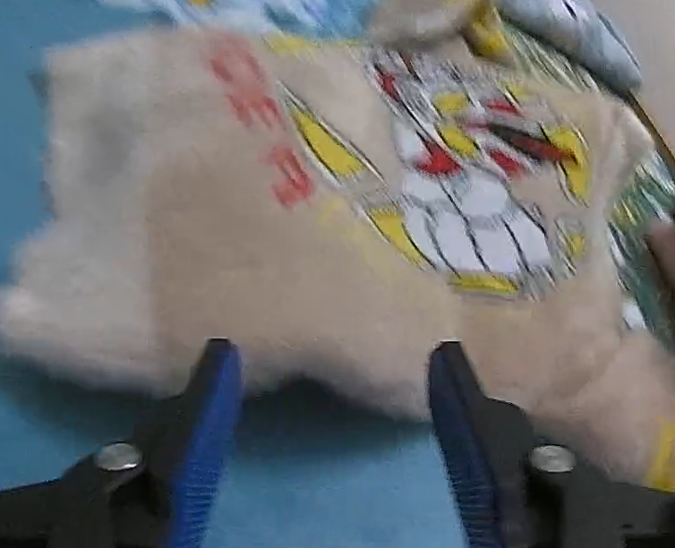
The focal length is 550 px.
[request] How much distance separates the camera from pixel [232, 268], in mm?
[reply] 192 millimetres
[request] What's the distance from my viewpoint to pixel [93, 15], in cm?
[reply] 26.4 centimetres
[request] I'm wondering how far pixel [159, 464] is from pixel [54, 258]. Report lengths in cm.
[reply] 12.8 centimetres
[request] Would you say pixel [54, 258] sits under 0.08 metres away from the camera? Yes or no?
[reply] no
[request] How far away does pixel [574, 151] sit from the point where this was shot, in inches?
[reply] 14.5 inches
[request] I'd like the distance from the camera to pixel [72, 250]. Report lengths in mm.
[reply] 181 millimetres
